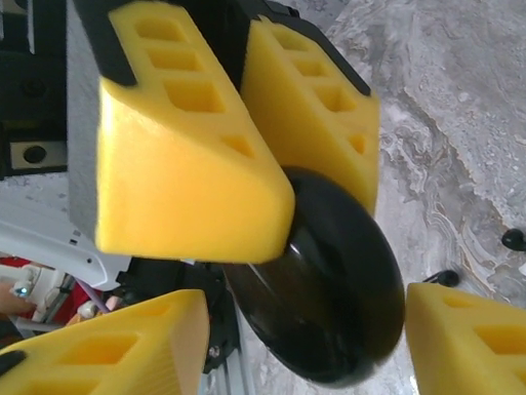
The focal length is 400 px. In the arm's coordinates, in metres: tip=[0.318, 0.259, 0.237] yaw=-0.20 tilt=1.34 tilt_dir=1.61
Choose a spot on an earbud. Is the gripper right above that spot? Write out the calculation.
Earbud: pixel (515, 239)
Where the gripper would land: (305, 303)
Gap right in the picture ~ -0.002 m
Gap up in the picture ~ 0.112 m
Picture right, in the arm's axes = (cos(yaw), sin(yaw)) = (cos(-0.20), sin(-0.20)) = (0.980, -0.199)
Picture up, in the arm's axes = (-sin(yaw), cos(yaw)) = (0.199, 0.980)
Move = gap right * picture right + gap up * picture up = -0.002 * (0.980, -0.199) + 0.112 * (0.199, 0.980) = (0.020, 0.110) m
New position = tip + move = (0.318, 0.259) + (0.020, 0.110) = (0.338, 0.369) m
Length of the move = sqrt(0.020**2 + 0.110**2) = 0.112 m
Lined up (within 0.02 m)? 0.112 >= 0.02, so no
